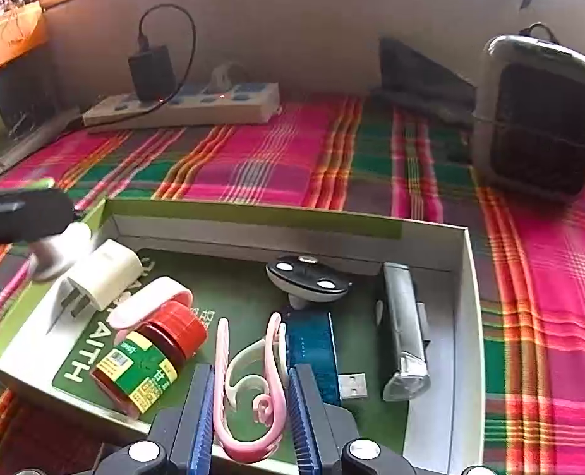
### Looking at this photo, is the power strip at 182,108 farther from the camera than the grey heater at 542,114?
Yep.

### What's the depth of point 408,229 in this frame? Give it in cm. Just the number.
21.7

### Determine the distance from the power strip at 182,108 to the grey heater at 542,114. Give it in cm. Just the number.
37.3

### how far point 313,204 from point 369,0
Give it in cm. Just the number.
29.6

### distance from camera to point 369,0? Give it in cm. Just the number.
40.3

